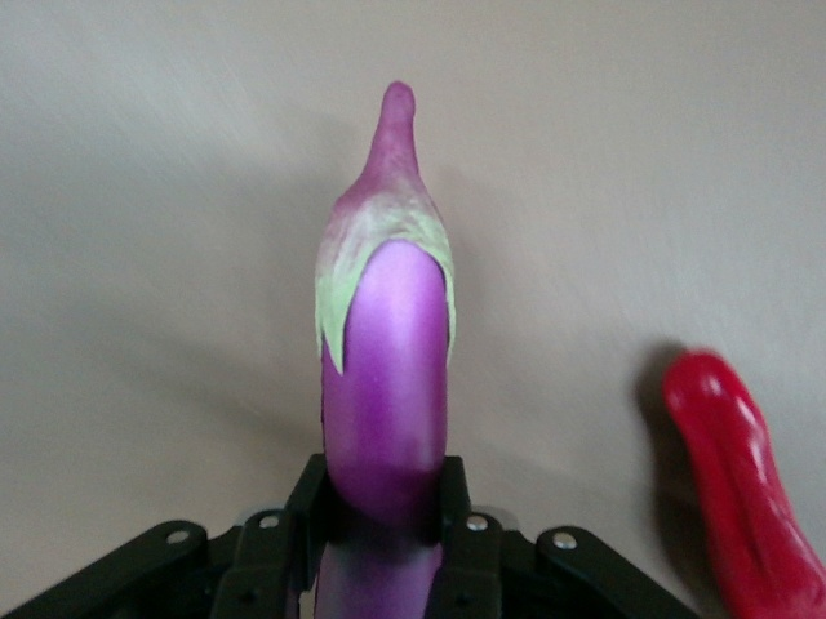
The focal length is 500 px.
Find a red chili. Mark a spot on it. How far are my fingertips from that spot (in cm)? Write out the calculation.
Where the fingertips would meet: pixel (385, 504), depth ≈ 16.4 cm
Red chili: pixel (769, 574), depth ≈ 16.9 cm
Ahead = object depth − fingertip depth = 16.9 − 16.4 = 0.5 cm
Right of the fingertips ≈ 13.0 cm
Down from the fingertips ≈ 2.6 cm
Straight-line distance = √(ahead² + right² + down²) = √(0.5² + 13.0² + 2.6²) = 13.3 cm
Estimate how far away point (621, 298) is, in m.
0.19
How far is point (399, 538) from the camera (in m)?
0.13
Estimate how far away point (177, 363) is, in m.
0.19
